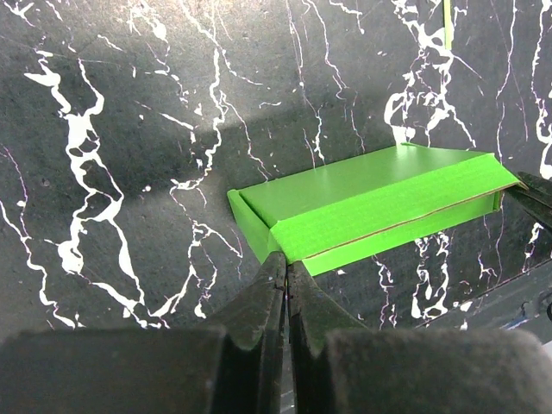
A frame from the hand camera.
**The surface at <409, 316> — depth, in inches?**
12.9 inches

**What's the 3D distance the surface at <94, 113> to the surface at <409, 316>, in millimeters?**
291 millimeters

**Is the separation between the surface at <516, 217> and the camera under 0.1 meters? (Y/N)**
N

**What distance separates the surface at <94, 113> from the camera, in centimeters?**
18.9 centimeters

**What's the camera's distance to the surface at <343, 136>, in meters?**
0.239 meters

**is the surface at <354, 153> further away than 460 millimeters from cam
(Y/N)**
N

